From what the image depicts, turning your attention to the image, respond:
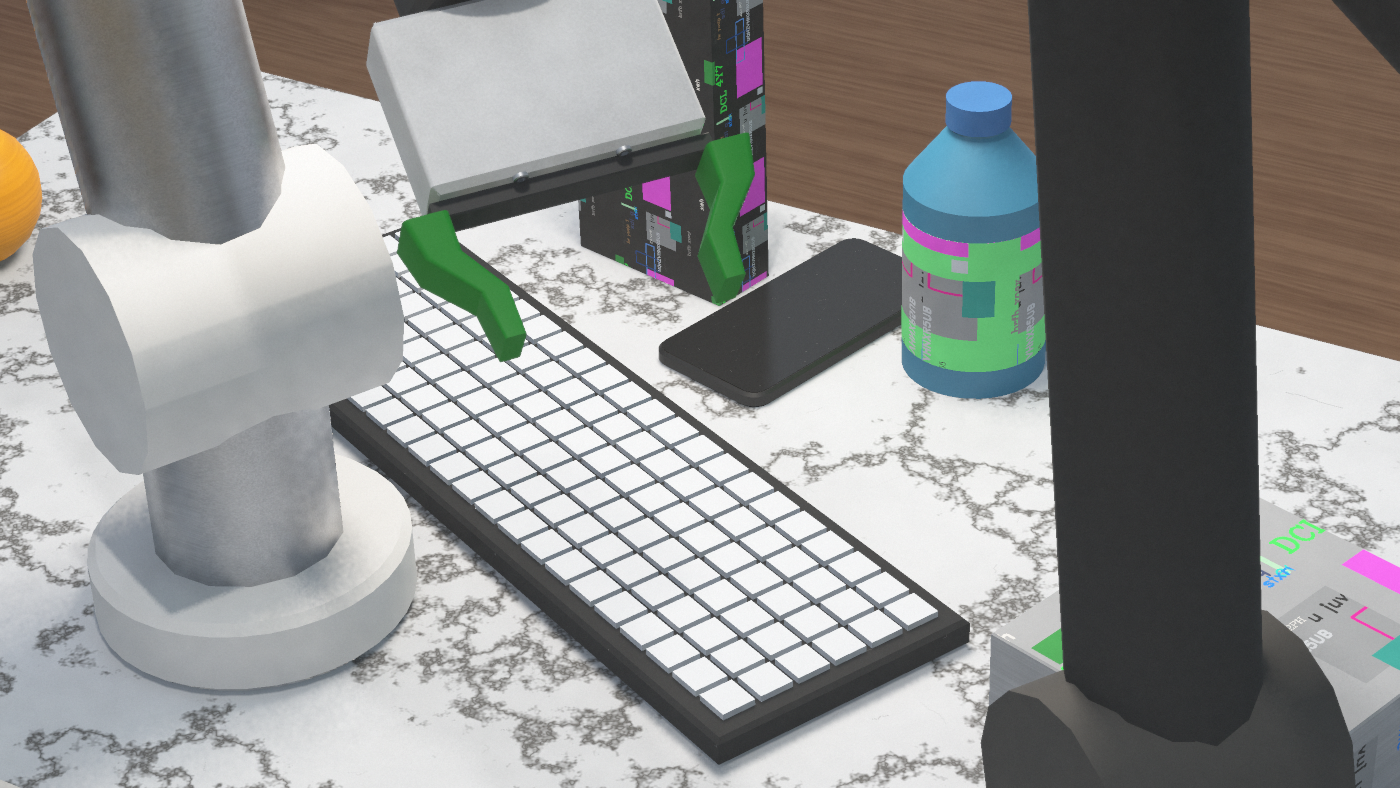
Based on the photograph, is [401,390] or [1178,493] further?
[401,390]

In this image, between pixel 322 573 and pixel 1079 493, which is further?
pixel 322 573

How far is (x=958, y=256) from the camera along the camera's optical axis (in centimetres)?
138.2

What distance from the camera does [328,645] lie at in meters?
1.25

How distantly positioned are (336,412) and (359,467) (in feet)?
0.28

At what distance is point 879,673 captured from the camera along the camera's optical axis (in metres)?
1.24

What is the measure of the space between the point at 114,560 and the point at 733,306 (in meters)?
0.35

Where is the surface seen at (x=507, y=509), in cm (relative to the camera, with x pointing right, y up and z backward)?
(-8.5, -5.1, -132.8)

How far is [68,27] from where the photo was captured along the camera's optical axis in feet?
3.80

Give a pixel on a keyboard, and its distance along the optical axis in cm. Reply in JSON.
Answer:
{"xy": [639, 526], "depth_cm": 131.5}

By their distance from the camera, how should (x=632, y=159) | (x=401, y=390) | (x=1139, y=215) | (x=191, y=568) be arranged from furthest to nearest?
(x=401, y=390) > (x=191, y=568) > (x=632, y=159) > (x=1139, y=215)

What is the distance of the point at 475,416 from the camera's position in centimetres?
139.4

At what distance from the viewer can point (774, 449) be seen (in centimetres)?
139.2

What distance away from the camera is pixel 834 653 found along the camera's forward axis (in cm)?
123.6

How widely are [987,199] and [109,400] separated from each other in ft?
1.35

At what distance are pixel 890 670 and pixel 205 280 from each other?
321 mm

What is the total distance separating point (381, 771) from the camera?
1.21 metres

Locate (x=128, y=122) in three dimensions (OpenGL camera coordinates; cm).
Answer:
(-22.1, 10.5, -116.6)
